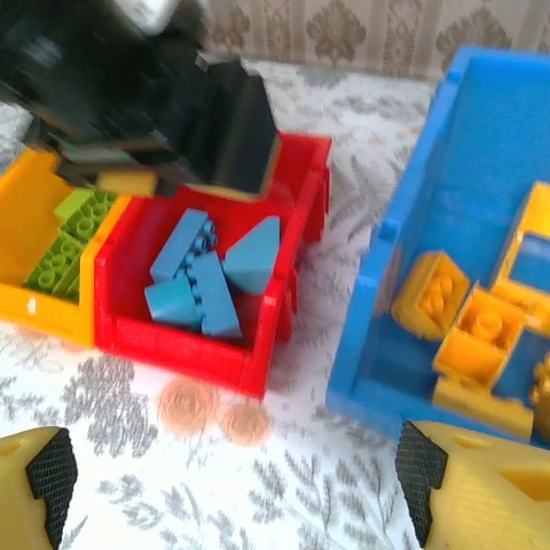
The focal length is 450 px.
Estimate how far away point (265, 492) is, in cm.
26.1
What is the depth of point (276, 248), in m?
0.32
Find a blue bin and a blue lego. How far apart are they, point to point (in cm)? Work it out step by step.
Blue bin: at (510, 117), depth ≈ 30.2 cm
Blue lego: at (248, 264), depth ≈ 31.5 cm
Gap across the image ≈ 20.5 cm
Depth gap = 31.5 − 30.2 = 1.3 cm
Straight-line distance = √(gap across the image² + depth gap²) = √(20.5² + 1.3²) = 20.5 cm
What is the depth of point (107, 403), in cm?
30.9
